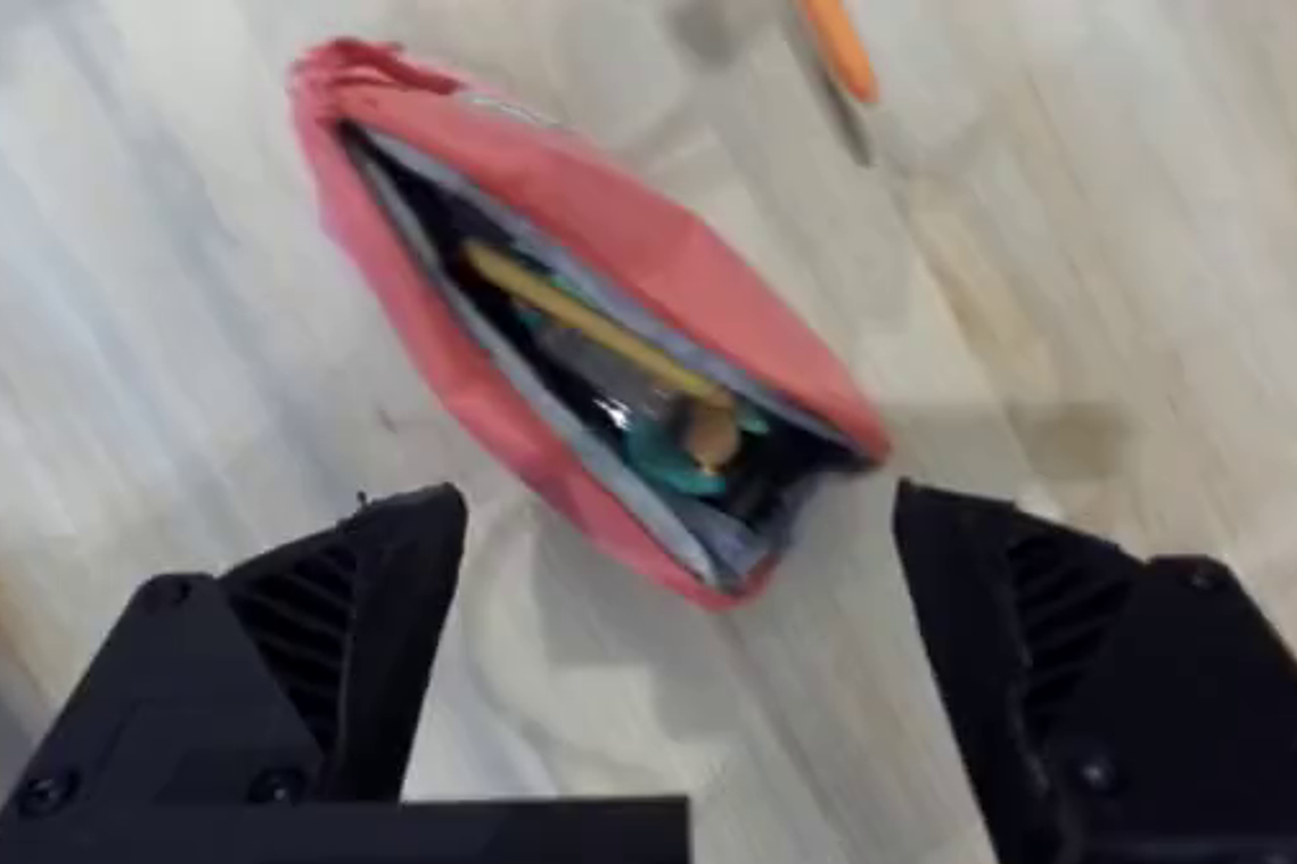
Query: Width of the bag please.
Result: 9.4 cm
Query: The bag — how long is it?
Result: 21.4 cm
